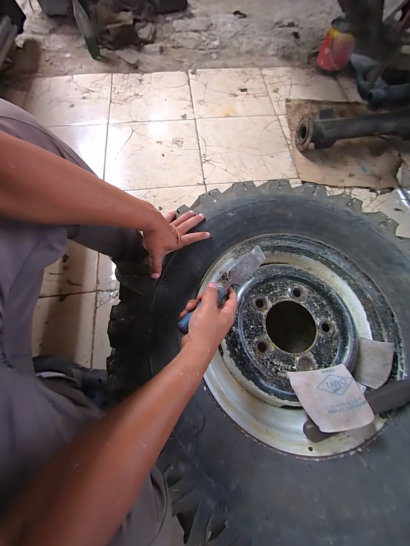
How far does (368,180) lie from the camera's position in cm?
78.9

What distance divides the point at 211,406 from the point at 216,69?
4.989 feet

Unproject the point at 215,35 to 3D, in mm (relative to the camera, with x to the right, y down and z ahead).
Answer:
(67, -1462, 1156)

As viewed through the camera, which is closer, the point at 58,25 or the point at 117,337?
the point at 117,337

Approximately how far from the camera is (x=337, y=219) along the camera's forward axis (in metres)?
0.466

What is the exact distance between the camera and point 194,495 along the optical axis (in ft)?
0.945

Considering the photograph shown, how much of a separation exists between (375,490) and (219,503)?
24.9 cm

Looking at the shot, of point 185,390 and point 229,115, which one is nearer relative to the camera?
point 185,390

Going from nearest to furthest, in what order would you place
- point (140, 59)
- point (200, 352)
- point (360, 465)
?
point (200, 352), point (360, 465), point (140, 59)

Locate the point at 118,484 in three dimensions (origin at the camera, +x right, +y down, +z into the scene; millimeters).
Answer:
(-74, 181, 161)

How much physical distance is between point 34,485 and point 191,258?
0.361m

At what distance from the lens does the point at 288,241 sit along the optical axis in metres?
0.484

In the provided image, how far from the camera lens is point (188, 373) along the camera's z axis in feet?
0.777

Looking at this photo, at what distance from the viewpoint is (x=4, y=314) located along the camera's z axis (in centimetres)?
26.0

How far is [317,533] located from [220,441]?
17.7 centimetres

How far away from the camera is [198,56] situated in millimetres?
1061

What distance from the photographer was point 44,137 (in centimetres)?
24.2

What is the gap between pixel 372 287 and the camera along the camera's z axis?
44.5 centimetres

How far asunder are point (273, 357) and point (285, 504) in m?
0.211

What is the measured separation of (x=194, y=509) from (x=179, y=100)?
4.523ft

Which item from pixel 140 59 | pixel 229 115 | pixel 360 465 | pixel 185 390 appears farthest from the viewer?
pixel 140 59

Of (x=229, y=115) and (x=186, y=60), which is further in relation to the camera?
(x=186, y=60)

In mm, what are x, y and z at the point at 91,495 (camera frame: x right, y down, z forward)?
(-91, 179, 151)
